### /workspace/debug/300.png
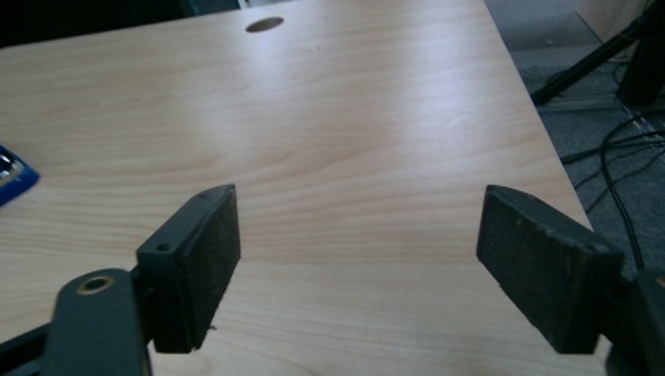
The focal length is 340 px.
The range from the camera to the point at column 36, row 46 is 59.0 centimetres.
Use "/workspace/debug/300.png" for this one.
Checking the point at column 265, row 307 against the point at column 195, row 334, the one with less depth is the point at column 195, row 334.
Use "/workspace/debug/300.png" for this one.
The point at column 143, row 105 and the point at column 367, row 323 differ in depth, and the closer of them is the point at column 367, row 323.
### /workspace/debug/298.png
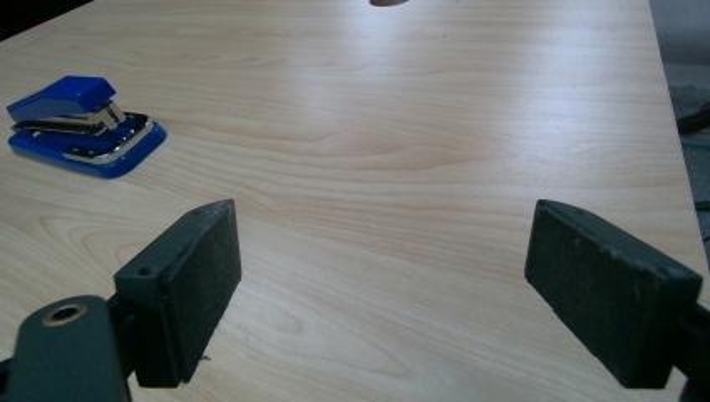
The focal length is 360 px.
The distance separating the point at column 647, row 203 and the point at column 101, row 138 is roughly 34.0 centimetres.
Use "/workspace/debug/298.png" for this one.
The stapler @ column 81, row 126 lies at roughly 25.7 centimetres from the camera.
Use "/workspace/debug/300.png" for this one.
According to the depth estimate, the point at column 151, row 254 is 6.5 centimetres from the camera.
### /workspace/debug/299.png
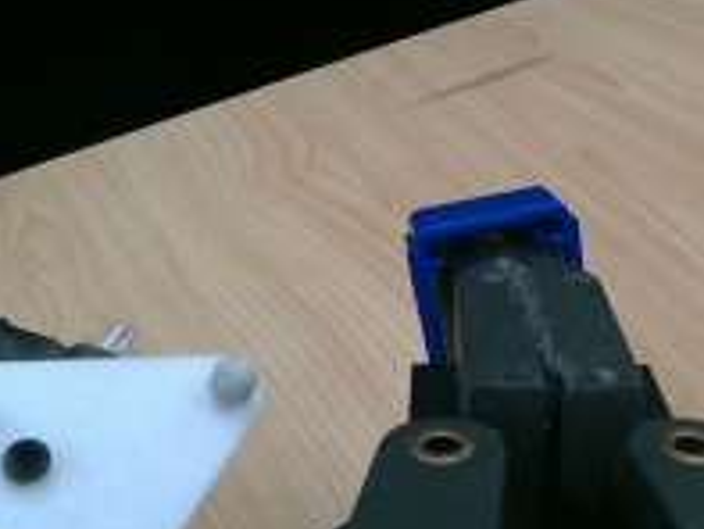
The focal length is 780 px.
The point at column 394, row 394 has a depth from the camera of 25.5 centimetres.
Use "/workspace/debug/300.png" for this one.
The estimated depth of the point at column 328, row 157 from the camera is 20.8 centimetres.
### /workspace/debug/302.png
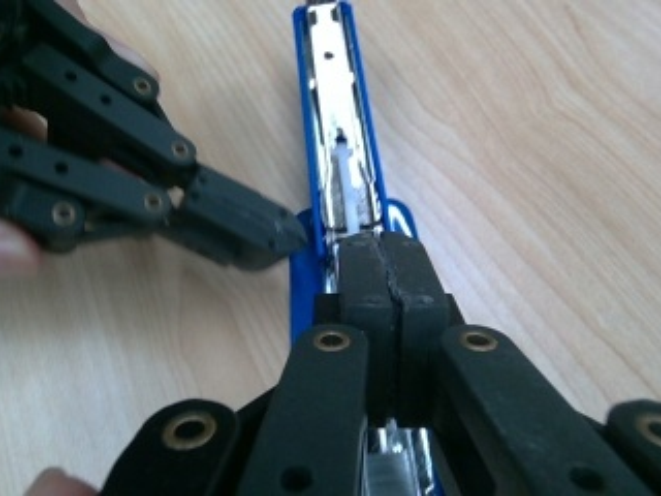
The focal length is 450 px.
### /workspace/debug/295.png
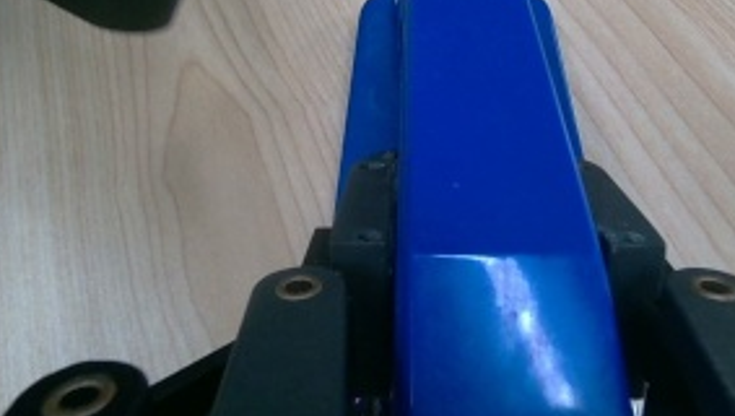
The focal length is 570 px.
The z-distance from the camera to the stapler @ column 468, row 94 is 8.3 centimetres.
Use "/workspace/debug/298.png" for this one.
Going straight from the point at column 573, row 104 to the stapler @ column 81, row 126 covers 33.8 centimetres.
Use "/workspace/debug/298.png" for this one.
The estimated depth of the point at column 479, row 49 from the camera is 30.3 centimetres.
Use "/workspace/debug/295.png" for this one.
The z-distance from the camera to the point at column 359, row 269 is 7.6 centimetres.
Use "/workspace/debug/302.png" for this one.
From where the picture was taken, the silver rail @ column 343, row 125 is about 16.4 centimetres away.
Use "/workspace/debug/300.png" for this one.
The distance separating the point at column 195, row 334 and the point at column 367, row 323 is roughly 7.8 centimetres.
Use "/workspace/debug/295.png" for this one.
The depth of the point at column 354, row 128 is 11.7 centimetres.
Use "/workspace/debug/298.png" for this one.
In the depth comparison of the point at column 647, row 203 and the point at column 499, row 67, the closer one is the point at column 647, row 203.
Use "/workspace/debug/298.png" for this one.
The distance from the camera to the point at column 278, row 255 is 18.5 centimetres.
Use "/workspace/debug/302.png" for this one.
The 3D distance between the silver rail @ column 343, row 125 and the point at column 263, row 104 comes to 6.6 centimetres.
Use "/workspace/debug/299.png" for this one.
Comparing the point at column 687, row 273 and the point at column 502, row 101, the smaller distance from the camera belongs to the point at column 687, row 273.
